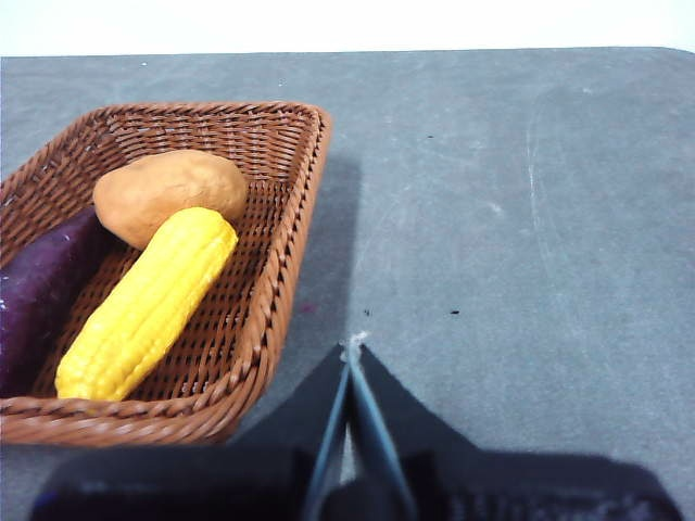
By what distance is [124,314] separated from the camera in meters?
0.225

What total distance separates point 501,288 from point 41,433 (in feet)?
0.807

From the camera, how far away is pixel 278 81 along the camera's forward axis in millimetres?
601

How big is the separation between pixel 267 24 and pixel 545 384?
0.616 metres

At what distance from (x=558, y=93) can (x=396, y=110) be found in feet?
0.605

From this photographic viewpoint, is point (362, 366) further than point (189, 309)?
No

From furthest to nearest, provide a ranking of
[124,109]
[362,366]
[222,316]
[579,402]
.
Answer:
[124,109]
[222,316]
[579,402]
[362,366]

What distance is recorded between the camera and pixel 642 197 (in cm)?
38.2

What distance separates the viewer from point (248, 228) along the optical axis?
347 mm

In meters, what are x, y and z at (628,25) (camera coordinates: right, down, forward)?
(0.364, -0.313, 0.657)

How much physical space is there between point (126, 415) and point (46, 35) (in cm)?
73.3

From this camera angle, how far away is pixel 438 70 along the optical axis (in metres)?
0.621

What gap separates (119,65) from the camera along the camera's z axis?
2.170 ft

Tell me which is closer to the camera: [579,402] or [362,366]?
[362,366]

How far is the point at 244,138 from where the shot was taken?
1.275ft

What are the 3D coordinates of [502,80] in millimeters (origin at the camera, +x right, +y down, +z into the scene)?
(174, -213, 587)

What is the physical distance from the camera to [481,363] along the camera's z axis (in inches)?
10.35
